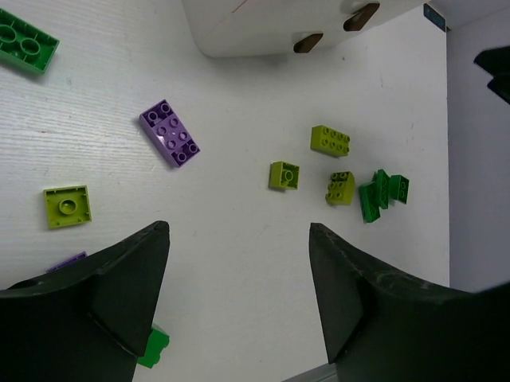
Q: Would moving the gripper left take it away from the purple lego @ <160, 122>?
[A] Yes [B] No
A: B
Q: Seen from the camera, does the larger yellow-green brick @ <328, 141> have to move closer or farther to get over to the purple lego @ <160, 122>?
[A] farther [B] closer
A: B
Q: Toward the purple lego @ <160, 122>: must the larger yellow-green brick @ <328, 141> shift left or right in the frame?
[A] left [B] right
A: A
